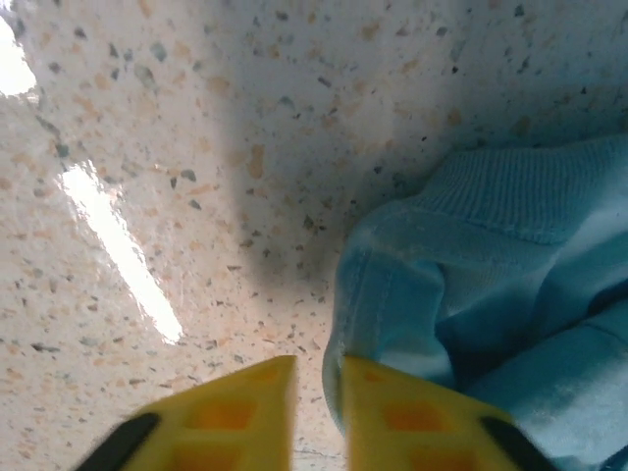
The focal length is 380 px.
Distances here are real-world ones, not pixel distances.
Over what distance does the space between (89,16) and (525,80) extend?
8.5 cm

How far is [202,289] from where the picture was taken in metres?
0.099

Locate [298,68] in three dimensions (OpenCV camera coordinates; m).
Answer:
(-0.003, -0.032, 0.074)

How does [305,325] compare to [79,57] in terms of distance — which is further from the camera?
[305,325]

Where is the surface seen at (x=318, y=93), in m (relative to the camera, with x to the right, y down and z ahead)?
(0.001, -0.028, 0.077)

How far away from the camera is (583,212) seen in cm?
7.8

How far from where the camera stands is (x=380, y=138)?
84 mm

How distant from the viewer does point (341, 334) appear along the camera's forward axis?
0.086 metres

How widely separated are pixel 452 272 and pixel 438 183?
0.067 feet

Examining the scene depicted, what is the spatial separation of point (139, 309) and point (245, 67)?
67mm

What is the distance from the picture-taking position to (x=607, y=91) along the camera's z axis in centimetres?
8.5

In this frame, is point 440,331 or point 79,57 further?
point 440,331

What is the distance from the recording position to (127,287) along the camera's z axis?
0.312ft

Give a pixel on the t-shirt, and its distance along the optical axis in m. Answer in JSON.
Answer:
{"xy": [471, 284], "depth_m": 0.083}

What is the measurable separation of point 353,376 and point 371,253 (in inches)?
1.00

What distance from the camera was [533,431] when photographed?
88 mm

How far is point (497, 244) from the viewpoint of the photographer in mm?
78

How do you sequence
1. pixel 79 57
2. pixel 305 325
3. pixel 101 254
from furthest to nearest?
pixel 305 325 → pixel 101 254 → pixel 79 57
